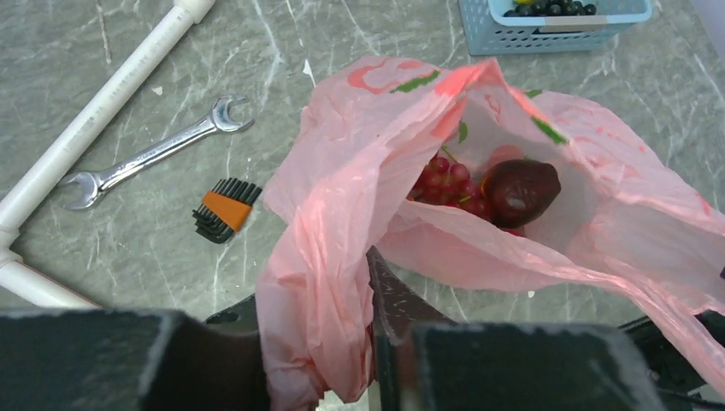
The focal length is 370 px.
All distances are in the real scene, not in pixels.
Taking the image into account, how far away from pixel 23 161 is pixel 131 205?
0.124 metres

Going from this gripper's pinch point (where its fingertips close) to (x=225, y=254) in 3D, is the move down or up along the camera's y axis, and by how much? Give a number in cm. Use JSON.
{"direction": "down", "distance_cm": 3.4}

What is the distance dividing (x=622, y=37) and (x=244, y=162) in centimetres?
56.2

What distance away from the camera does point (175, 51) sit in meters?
0.443

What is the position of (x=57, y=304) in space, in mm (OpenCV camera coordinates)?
(-292, 93, 350)

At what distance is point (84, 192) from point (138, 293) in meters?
0.124

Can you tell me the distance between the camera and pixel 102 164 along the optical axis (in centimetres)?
40.6

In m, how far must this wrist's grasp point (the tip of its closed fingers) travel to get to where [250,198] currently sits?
0.292

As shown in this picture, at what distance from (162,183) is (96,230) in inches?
3.25

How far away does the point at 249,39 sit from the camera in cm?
45.8

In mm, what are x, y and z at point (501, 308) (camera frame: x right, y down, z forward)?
(164, 118, 431)

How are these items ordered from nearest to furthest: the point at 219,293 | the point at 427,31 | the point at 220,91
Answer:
the point at 219,293 < the point at 220,91 < the point at 427,31

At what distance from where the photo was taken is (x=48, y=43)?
42.5 cm

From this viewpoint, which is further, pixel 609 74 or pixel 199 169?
pixel 609 74

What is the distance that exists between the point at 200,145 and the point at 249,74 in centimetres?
10.5

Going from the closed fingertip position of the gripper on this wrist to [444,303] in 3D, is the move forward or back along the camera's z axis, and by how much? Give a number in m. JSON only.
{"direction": "forward", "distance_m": 0.275}

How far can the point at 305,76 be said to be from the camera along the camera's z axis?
1.502ft

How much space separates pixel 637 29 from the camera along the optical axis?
53.8 cm

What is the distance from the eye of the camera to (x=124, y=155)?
41.1 centimetres

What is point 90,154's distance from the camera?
407mm

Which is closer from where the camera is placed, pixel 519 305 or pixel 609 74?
pixel 519 305

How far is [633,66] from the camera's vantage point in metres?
0.524

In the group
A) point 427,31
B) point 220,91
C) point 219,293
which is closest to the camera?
point 219,293

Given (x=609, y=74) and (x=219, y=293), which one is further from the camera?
(x=609, y=74)

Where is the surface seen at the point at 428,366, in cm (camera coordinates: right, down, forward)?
(0.6, 1.4, 3.3)

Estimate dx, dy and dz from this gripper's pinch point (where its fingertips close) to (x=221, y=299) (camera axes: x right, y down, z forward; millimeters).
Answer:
(-145, 81, 246)

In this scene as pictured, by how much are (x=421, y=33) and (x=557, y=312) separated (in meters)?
0.393
